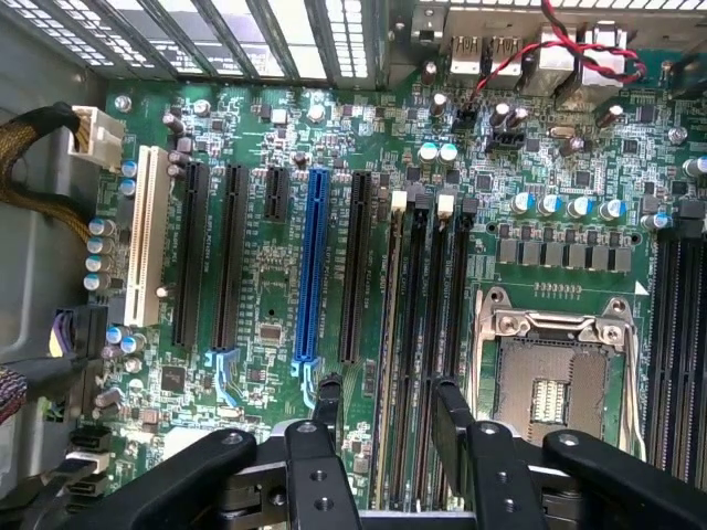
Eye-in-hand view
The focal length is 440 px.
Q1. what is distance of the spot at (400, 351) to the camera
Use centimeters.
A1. 20.6 centimeters.

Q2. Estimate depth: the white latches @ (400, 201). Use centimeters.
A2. 19.2 centimeters.

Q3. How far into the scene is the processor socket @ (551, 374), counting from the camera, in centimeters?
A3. 20.1 centimeters.

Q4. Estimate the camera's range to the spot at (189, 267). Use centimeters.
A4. 21.0 centimeters.

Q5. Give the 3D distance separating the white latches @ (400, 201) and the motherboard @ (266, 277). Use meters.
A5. 0.075 meters.

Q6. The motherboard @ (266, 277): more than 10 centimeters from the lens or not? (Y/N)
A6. Y.

